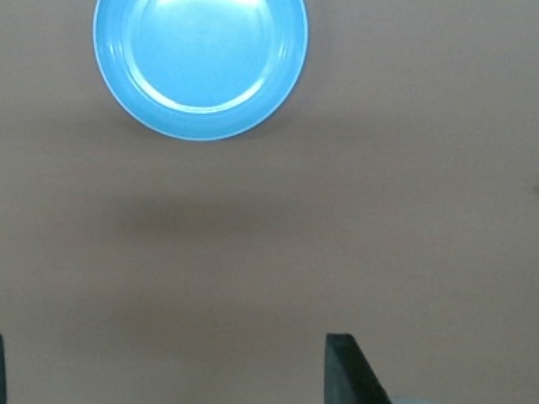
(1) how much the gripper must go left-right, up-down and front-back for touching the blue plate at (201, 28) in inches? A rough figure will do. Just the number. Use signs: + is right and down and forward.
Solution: [0, -5, 14]
